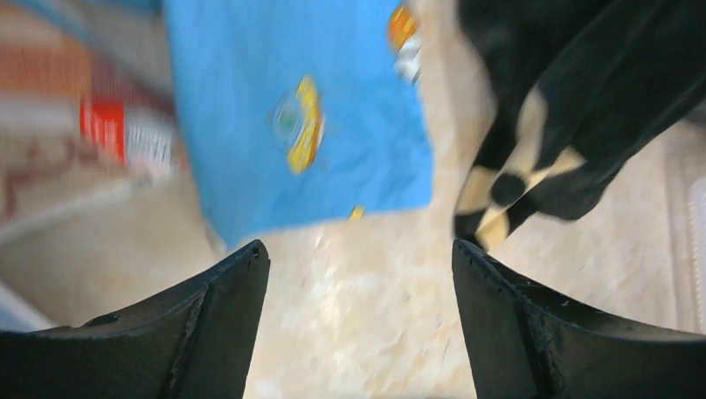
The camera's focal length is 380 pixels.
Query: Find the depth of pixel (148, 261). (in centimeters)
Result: 19.5 centimeters
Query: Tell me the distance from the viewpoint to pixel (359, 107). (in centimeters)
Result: 25.3 centimeters
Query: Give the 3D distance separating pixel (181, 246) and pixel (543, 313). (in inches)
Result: 7.1 inches
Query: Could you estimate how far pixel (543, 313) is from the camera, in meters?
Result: 0.079 meters
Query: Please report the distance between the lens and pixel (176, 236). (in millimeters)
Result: 202 millimeters
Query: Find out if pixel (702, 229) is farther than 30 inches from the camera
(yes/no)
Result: no
